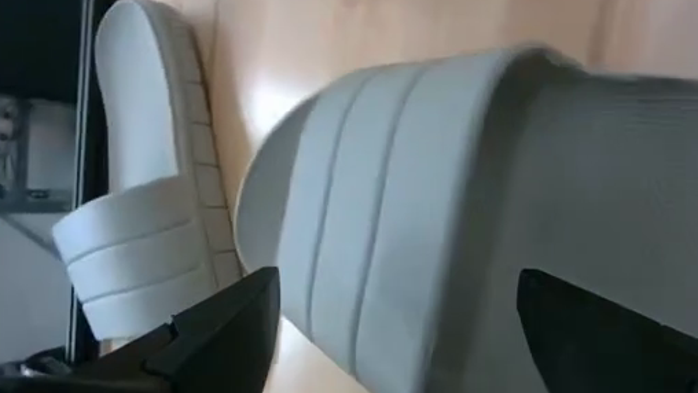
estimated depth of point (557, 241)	11.9 cm.
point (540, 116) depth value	11.6 cm.
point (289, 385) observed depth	23.0 cm.
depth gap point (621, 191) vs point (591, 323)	4.2 cm.
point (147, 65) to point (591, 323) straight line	27.9 cm.
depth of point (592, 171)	12.0 cm.
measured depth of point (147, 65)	27.6 cm.
